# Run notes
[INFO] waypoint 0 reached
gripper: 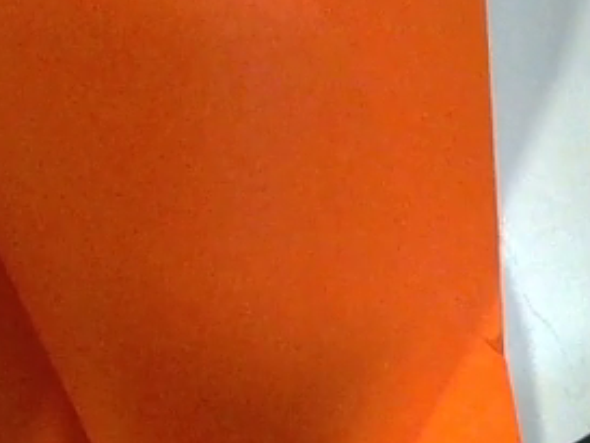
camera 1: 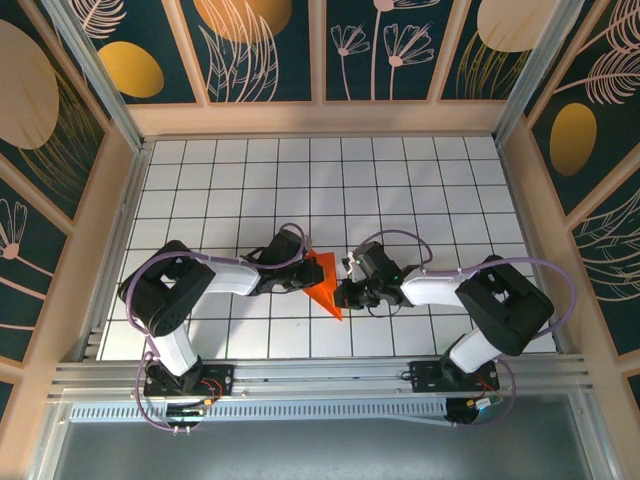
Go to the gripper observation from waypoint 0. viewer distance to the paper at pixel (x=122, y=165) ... 72 mm
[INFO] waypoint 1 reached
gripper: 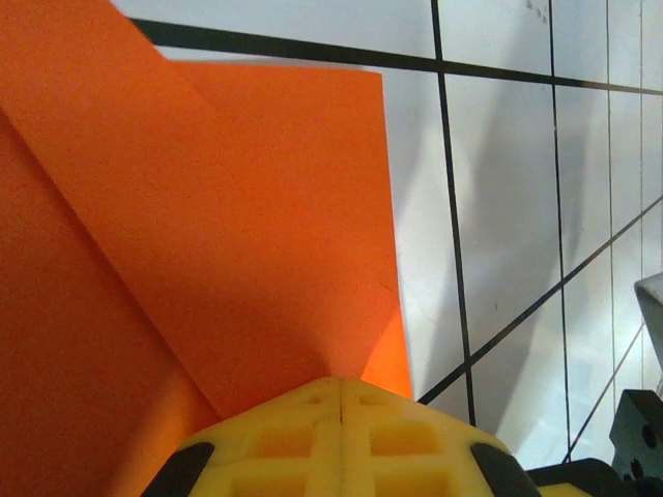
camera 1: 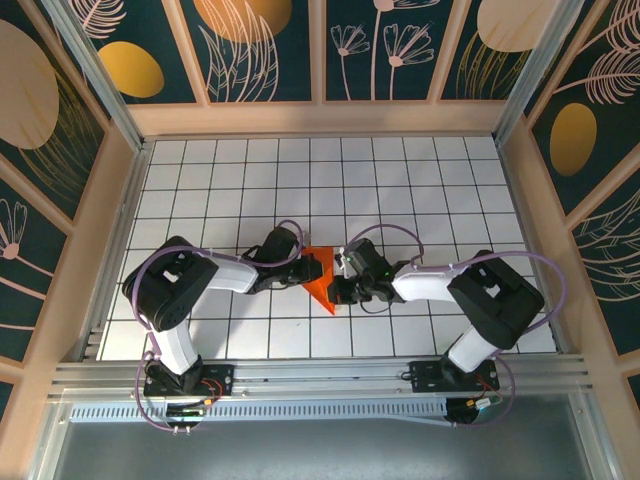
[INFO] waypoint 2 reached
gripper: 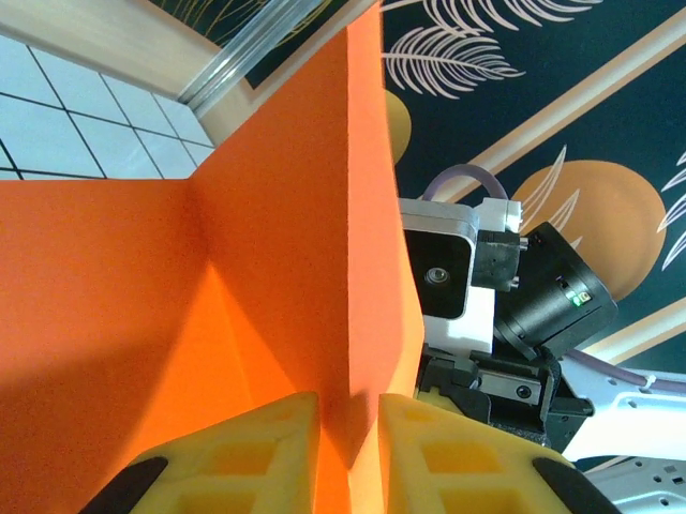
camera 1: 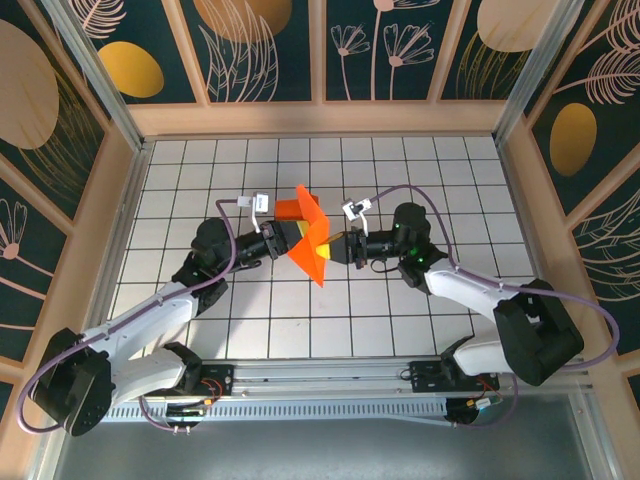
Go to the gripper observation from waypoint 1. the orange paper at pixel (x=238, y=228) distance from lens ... 75 mm
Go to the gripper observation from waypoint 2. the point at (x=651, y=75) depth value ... 598 mm
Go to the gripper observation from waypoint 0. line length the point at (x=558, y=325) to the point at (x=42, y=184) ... 82 mm
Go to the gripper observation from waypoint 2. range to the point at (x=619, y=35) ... 608 mm
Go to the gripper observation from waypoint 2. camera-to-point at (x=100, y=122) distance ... 534 mm
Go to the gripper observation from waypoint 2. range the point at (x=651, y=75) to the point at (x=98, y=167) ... 746 mm
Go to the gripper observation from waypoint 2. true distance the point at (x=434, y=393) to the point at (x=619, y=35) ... 690 mm
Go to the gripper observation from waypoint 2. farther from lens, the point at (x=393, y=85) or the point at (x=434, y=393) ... The point at (x=393, y=85)
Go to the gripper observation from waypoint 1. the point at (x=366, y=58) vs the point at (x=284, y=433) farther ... The point at (x=366, y=58)
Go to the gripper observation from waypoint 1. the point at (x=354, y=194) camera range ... 96 mm
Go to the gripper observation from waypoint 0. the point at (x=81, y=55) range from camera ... 69 mm
